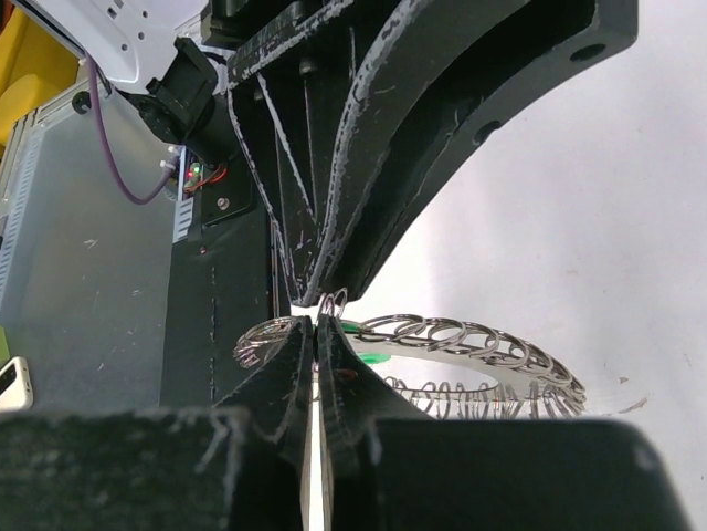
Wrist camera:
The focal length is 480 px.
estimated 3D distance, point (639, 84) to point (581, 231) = 130 millimeters
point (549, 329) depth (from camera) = 335 millimeters
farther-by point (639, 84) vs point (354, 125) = 264 millimeters
